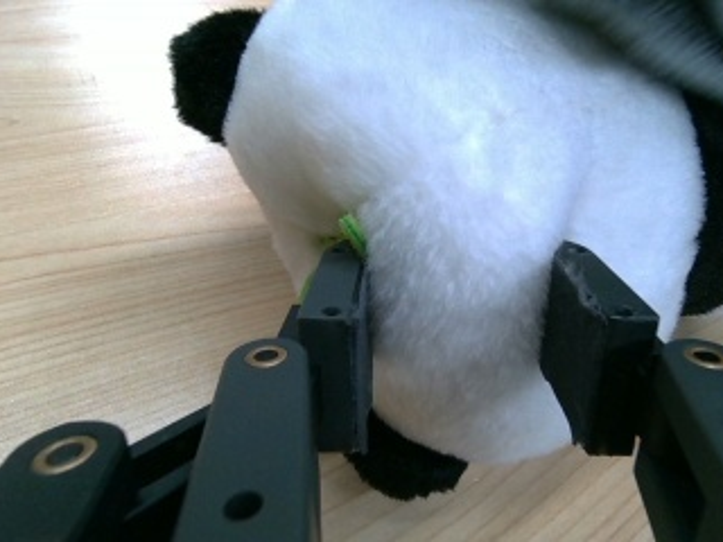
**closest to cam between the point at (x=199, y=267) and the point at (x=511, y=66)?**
the point at (x=511, y=66)

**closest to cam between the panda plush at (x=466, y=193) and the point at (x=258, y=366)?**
the point at (x=258, y=366)

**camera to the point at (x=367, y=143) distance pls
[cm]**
10 cm

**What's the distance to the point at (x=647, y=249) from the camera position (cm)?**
10 cm

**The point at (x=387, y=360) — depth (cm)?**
10 cm

